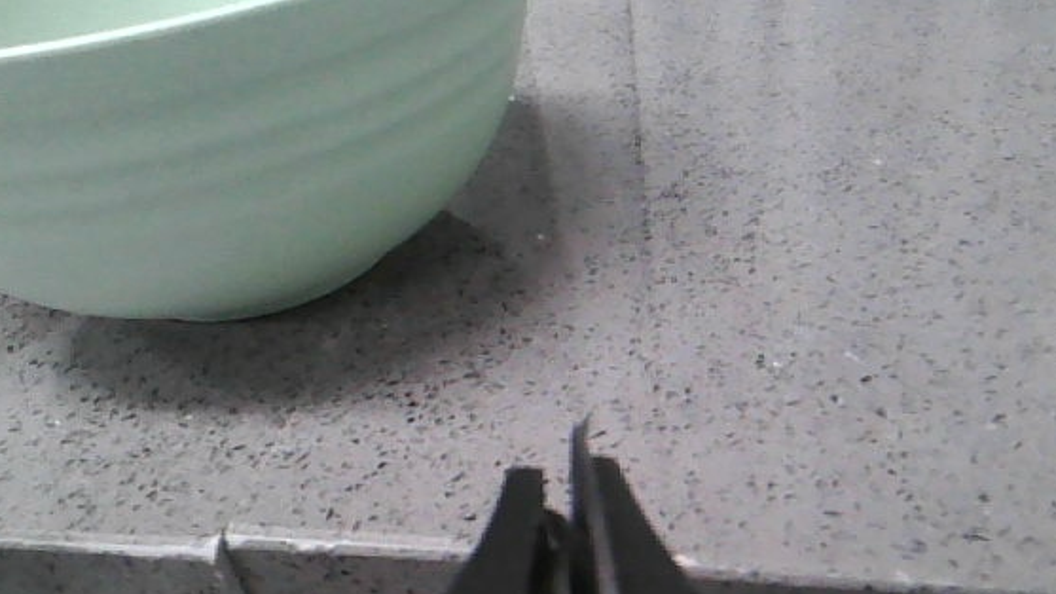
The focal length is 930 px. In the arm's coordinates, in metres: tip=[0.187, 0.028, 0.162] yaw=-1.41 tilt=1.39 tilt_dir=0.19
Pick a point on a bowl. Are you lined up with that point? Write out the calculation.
Bowl: at (226, 74)
Going straight down, the gripper lands: below the picture
Gap right in the picture ≈ -0.060 m
Gap up in the picture ≈ 0.089 m
Picture right, in the arm's axes = (cos(yaw), sin(yaw)) = (cos(-1.41), sin(-1.41)) = (0.160, -0.987)
Picture up, in the arm's axes = (-sin(yaw), cos(yaw)) = (0.987, 0.160)
Move = gap right × picture right + gap up × picture up = -0.060 × (0.160, -0.987) + 0.089 × (0.987, 0.160) = (0.078, 0.073) m
Target = tip + move = (0.187, 0.028) + (0.078, 0.073) = (0.265, 0.101) m
Distance to move = √(0.078² + 0.073²) = 0.107 m
Lined up (within 0.02 m)? 0.107 ≥ 0.02, so no
